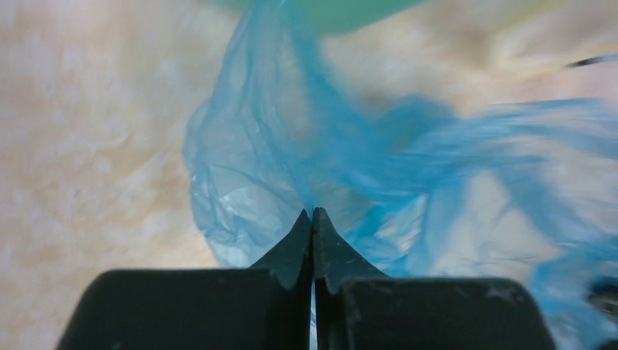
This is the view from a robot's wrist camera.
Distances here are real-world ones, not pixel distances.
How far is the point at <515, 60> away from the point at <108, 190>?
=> Approximately 454 millimeters.
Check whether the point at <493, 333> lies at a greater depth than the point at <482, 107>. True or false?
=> False.
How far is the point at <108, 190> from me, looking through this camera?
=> Approximately 258 millimeters.
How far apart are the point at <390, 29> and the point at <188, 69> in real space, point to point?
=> Approximately 209 millimeters.
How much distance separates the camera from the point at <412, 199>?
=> Approximately 366 millimeters.
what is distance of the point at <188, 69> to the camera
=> Approximately 266 millimeters.
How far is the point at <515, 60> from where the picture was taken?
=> Approximately 375 millimeters.
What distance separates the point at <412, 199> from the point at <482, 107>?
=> Approximately 153 millimeters.
